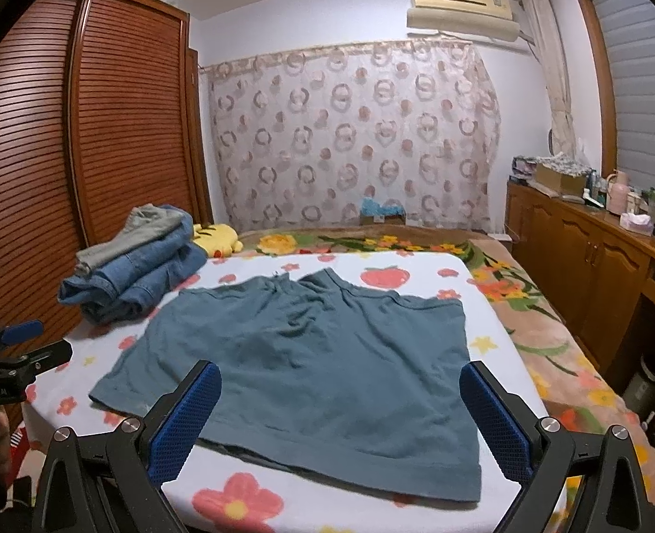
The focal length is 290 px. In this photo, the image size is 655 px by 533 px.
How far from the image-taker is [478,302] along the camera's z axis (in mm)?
344

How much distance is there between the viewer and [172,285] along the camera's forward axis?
0.461 meters

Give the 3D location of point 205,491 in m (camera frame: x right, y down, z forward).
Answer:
(-0.081, 0.143, 0.140)

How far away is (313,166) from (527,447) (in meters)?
2.379

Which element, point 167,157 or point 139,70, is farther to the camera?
point 167,157

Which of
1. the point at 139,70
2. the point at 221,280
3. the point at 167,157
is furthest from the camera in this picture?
the point at 167,157

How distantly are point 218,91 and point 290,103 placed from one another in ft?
2.333

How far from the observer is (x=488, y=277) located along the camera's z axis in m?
1.011

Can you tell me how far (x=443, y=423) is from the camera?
0.610 feet

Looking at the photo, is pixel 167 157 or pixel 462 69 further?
pixel 462 69

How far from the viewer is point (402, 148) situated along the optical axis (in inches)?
82.52

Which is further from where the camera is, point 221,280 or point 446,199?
point 446,199

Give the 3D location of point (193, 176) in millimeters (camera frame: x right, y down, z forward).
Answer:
(-737, -504, 1486)

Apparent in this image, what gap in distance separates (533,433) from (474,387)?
35 millimetres

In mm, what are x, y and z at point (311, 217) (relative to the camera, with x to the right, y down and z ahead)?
(-132, -398, 2415)

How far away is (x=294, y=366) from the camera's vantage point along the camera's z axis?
0.868ft

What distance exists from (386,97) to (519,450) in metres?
2.365

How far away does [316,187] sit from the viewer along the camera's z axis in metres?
2.328

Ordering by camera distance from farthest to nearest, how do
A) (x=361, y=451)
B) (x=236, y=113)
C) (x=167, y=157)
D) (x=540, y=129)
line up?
1. (x=236, y=113)
2. (x=540, y=129)
3. (x=167, y=157)
4. (x=361, y=451)

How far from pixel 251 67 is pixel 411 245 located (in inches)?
79.41

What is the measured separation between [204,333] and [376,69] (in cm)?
229.3

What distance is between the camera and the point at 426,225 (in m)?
2.230

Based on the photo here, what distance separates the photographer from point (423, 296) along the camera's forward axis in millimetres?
376
